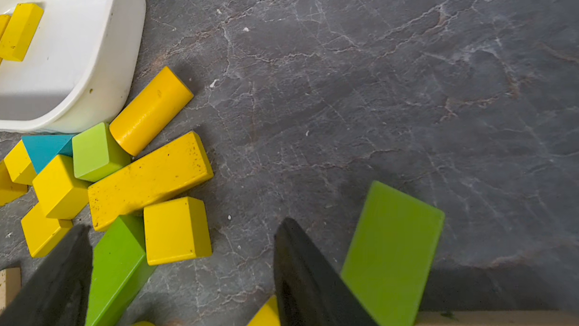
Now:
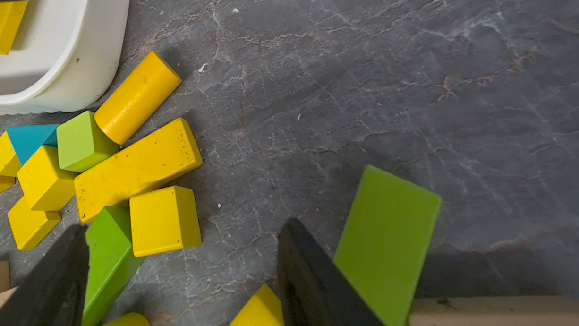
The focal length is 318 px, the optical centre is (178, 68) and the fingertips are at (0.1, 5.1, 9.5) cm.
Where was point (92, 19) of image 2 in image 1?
[107, 50]
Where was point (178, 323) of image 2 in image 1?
out of view
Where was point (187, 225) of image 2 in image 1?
[199, 235]
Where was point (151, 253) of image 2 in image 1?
[164, 261]
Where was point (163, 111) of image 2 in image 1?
[175, 124]
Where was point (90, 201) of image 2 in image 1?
[104, 210]
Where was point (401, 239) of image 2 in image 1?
[406, 252]
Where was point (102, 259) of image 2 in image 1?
[116, 266]
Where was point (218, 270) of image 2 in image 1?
[228, 280]
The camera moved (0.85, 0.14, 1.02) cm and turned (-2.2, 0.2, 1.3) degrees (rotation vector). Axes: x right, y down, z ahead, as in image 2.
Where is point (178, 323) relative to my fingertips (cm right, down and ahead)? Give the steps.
In image 1: out of view, so can't triangulate
Depth: about 18.1 cm
Right of the camera: about 0.0 cm
Down from the camera: about 13.6 cm
Offset = (right, down, depth) - fingertips = (0.0, 13.6, 18.1) - (0.1, 5.1, 9.5) = (-0.1, 8.5, 8.6) cm
If I closed now, would that point be between the fingertips? no
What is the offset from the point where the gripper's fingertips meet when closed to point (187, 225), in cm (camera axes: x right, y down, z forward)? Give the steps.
In image 1: (199, 235)
Lens distortion: small
Corrected for the turn = (199, 235) rotated by (2.2, -0.2, -1.3) degrees = (201, 219)
Disparity in x = 201 - 187 = 14 px
Pixels from centre = 201 - 178 = 23 px
Depth = (focal length * move right - pixels from centre * move ahead) / disparity = (318 * 0.85 - 23 * 1.02) / 14 = (270.3 - 23.46) / 14 = 246.84 / 14 = 17.6 cm
Right of the camera: about 0.5 cm
Down from the camera: about 8.1 cm
Offset = (right, down, depth) - fingertips = (0.5, 8.1, 17.6) - (0.1, 5.1, 9.5) = (0.4, 3.0, 8.1) cm
If I closed now, would that point be between the fingertips? no
